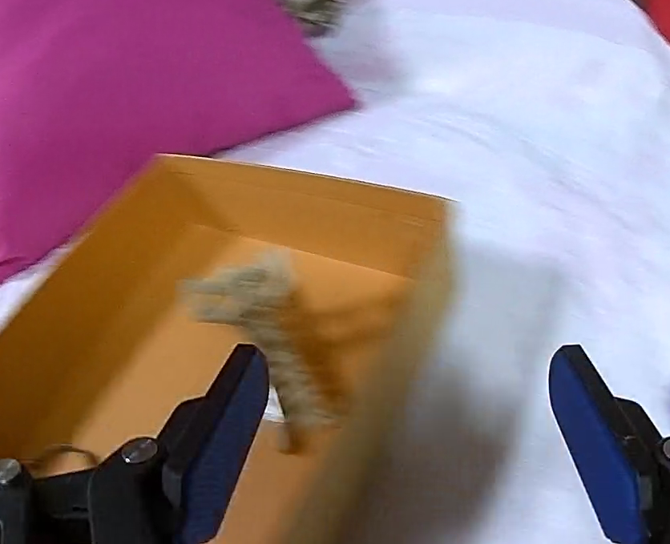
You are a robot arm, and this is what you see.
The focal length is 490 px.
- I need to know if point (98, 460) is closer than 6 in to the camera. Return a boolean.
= false
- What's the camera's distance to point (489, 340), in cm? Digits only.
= 23.5
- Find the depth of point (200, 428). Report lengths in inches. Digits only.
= 3.6
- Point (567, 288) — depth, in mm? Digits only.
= 248
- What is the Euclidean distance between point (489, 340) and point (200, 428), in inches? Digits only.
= 6.9
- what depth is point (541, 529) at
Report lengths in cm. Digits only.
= 16.5
